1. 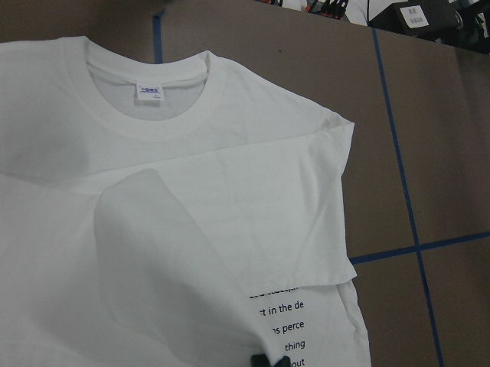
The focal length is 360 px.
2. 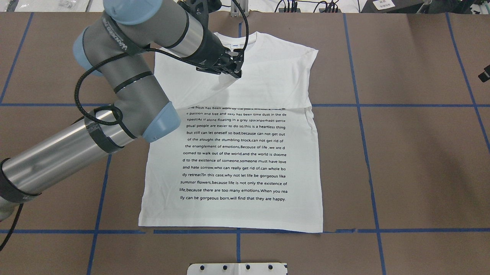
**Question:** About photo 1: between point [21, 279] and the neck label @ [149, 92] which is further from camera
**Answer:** The neck label @ [149, 92].

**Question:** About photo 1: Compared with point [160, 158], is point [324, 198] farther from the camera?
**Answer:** Yes.

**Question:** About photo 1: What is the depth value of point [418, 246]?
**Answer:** 577 millimetres.

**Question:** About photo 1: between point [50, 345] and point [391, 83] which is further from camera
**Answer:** Point [391, 83].

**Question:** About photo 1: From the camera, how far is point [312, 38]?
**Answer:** 569 millimetres.

